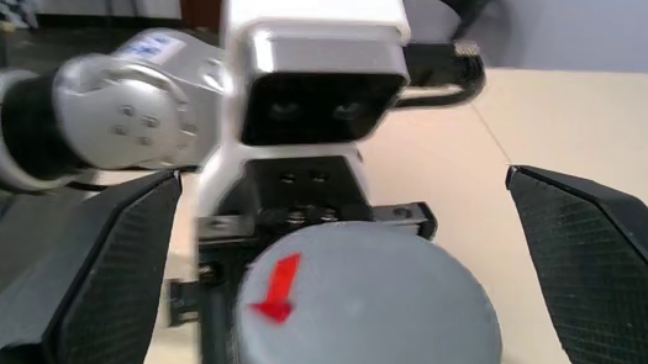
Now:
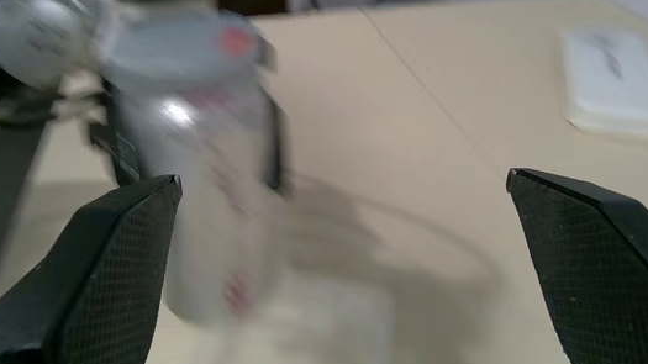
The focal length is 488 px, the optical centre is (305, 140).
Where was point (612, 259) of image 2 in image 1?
on the gripper
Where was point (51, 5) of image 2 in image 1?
[145, 89]
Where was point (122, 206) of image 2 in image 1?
on the gripper
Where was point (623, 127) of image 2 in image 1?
out of view
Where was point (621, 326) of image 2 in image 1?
on the gripper
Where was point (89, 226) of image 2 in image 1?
on the gripper
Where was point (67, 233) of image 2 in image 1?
on the gripper
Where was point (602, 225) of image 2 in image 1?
on the gripper
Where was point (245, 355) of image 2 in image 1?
out of view
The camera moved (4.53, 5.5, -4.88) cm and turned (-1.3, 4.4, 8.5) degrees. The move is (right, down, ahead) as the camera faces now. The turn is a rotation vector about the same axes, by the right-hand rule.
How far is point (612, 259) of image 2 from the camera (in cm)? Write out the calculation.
Match in image 1: it moves with the camera, so can't triangulate
Depth by eye ≈ 6.9 cm
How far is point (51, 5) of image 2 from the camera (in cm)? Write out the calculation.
Match in image 1: (145, 89)
Lens distortion: small
Without the rotation = (145, 89) rotated by (1.3, -4.4, -8.5) degrees = (95, 104)
Shift in y = 104 - 5 = 99 px
Pixels from centre = 104 - 140 = -36 px
Depth = (focal length · move down - pixels from centre · move ahead) / shift = (488 · 5.5 - (-36) · (-4.88)) / 99 = (2684 - 175.68) / 99 = 2508.32 / 99 = 25.3 cm
